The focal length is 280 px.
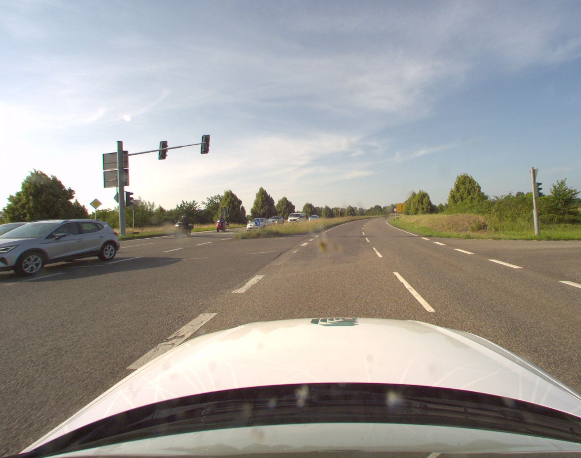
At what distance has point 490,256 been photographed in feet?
30.9

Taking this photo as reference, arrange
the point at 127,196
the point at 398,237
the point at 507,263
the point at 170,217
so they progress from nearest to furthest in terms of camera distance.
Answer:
the point at 507,263 → the point at 398,237 → the point at 127,196 → the point at 170,217

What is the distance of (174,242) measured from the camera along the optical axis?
19526mm

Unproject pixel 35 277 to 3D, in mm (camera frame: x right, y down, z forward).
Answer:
(-6778, 1249, 8853)

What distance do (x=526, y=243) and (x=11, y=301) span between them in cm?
1824

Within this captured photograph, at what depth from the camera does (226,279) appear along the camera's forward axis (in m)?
7.32

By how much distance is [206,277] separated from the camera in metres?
7.65

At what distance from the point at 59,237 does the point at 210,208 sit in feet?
220

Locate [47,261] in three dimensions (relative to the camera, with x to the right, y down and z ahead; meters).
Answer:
(-7.02, 0.91, 9.54)

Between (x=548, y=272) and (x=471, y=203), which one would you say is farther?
(x=471, y=203)

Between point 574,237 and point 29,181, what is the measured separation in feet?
158

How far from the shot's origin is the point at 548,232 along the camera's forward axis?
15.7 meters

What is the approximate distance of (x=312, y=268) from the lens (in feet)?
27.3

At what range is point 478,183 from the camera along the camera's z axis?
108ft

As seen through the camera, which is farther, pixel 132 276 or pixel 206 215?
pixel 206 215

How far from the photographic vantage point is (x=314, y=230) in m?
25.6

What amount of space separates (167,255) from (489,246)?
14.0 m

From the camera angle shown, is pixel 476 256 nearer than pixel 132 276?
No

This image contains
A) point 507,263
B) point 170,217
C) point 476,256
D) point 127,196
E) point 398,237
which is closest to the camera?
point 507,263

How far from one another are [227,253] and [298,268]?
16.7 ft

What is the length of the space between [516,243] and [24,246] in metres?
18.9

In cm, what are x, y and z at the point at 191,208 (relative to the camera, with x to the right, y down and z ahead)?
(-2294, -508, 7123)

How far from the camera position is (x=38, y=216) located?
33.4 metres
